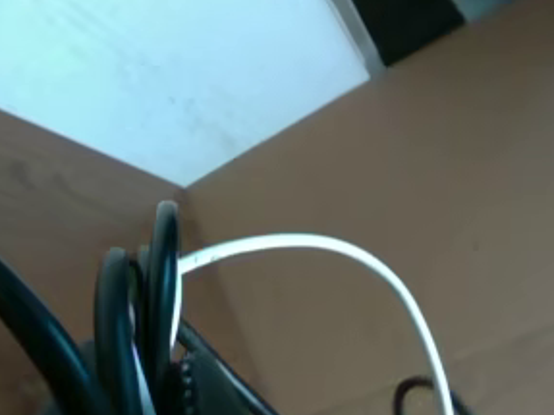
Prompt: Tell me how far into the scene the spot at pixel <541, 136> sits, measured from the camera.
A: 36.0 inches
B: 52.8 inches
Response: A

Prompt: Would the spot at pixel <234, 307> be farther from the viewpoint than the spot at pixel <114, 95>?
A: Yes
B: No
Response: A

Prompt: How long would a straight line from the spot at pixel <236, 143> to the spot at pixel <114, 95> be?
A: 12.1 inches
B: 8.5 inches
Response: A

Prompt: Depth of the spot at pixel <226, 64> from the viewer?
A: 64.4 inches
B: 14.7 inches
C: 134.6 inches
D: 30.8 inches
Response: D

